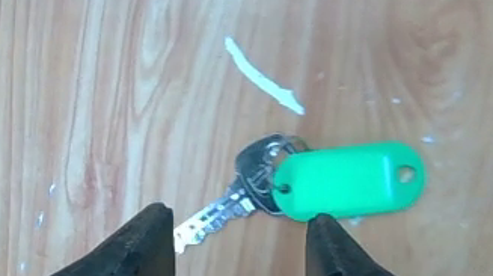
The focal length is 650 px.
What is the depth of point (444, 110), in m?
0.207
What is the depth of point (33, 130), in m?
0.210
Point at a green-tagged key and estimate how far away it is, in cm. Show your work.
Pixel: (356, 180)
Edges: (274, 190), (423, 172)
Span in the image = √((423 − 274)² + (190 − 172)²) = 150 px
Actual span ≈ 4.8 cm
Distance = focal length × actual span ÷ span in the image = 650 × 4.8 ÷ 150 = 20.8 cm
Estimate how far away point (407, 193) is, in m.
0.207
